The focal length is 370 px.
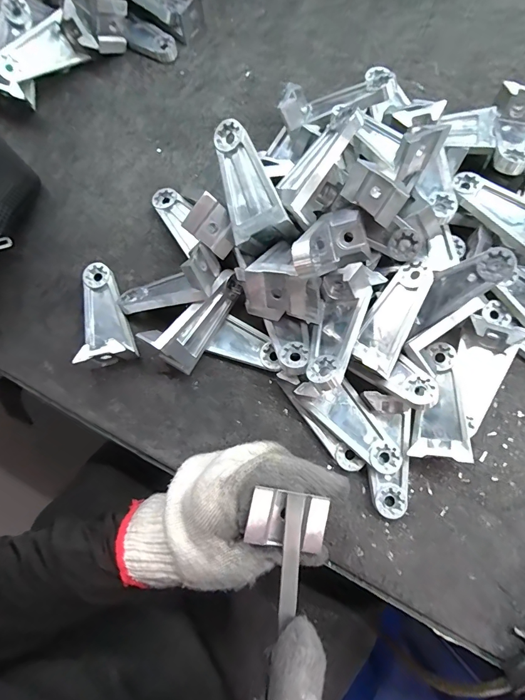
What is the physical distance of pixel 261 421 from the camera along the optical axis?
313mm

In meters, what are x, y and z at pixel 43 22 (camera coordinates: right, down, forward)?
(-0.219, -0.329, 0.368)

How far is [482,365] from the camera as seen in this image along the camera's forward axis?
305mm

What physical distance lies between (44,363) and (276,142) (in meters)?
0.30

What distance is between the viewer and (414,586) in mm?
280

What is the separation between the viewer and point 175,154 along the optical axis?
37.5 centimetres

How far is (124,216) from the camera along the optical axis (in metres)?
0.36

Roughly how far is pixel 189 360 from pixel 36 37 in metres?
0.37

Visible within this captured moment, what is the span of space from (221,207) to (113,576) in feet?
0.90

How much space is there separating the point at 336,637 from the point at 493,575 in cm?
18.0

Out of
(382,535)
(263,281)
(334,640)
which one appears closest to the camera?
(263,281)

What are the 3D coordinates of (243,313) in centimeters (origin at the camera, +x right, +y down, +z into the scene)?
(-1.7, -3.3, 32.6)

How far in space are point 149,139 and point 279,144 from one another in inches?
5.29

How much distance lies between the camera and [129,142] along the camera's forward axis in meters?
0.38

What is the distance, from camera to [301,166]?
0.966ft

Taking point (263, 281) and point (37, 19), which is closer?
point (263, 281)

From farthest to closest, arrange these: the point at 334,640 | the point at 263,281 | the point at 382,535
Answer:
1. the point at 334,640
2. the point at 382,535
3. the point at 263,281

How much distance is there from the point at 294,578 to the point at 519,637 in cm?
20.5

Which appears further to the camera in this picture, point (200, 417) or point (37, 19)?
point (37, 19)

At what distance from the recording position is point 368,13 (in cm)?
40.2

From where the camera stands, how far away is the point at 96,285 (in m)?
0.34

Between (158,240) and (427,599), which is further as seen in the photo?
(158,240)

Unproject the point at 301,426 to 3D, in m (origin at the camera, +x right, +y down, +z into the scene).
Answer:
(0.033, 0.064, 0.311)
